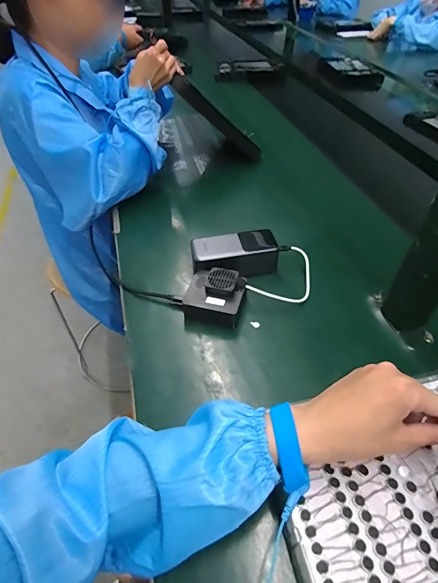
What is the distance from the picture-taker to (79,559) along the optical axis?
27.9 centimetres

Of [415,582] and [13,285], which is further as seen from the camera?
[13,285]

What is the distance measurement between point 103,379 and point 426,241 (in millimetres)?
1206

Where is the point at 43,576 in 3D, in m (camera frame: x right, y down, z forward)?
(-0.129, 0.209, 0.259)

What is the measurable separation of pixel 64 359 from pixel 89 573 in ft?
4.053

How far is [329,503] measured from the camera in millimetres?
309

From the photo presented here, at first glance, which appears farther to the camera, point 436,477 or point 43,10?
point 43,10

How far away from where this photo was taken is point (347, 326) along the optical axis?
478mm

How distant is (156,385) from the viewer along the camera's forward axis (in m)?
0.427

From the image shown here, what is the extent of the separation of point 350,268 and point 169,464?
41.2 cm

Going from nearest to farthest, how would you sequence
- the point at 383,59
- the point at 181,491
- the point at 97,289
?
the point at 181,491 < the point at 97,289 < the point at 383,59

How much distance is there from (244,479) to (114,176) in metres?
0.548

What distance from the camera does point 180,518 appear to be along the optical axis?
0.273 m

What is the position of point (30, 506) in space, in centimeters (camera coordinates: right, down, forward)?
(-14.3, 16.4, 26.8)

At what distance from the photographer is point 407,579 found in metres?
0.273

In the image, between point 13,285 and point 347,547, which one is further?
point 13,285

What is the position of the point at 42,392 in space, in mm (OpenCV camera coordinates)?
(-670, 384, 1341)

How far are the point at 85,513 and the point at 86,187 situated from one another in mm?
518

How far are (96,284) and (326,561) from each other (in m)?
0.804

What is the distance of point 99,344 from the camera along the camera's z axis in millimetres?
1401

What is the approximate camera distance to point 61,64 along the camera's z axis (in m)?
0.682

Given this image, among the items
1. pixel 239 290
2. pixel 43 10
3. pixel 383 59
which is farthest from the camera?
pixel 383 59

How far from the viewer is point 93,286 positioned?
0.933 metres
